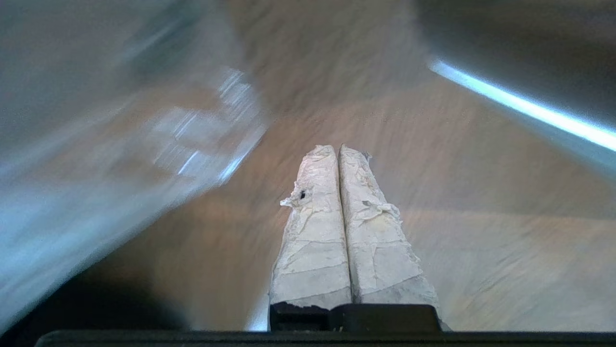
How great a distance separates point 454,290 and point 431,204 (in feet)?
0.79

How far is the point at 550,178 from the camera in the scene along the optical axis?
429mm

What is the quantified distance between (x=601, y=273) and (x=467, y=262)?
0.942 feet

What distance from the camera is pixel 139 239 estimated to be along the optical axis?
1.349ft

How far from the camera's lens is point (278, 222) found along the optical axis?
0.42 metres

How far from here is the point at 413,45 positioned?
30.6 centimetres

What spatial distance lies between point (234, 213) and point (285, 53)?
0.686 ft

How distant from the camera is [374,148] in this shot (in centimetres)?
37.0

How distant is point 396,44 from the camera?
304 millimetres

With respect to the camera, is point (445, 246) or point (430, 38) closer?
point (430, 38)

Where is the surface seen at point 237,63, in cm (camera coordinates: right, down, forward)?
(-6.9, -10.6, 29.7)

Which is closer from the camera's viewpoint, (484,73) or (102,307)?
(484,73)

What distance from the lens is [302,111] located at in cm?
33.3

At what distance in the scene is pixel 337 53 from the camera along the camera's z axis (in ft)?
1.00

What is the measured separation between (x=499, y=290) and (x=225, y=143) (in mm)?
571

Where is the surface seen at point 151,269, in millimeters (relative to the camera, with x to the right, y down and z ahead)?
(-231, 138, 452)

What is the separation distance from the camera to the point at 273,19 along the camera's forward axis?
280 mm

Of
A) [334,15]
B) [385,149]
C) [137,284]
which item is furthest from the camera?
[137,284]

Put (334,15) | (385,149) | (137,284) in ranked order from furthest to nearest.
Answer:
(137,284) → (385,149) → (334,15)

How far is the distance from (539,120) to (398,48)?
0.679 feet

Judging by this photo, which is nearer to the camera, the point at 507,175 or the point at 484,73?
the point at 484,73

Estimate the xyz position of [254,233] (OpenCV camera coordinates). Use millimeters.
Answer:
(-76, 81, 428)

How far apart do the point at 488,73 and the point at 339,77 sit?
0.16 metres
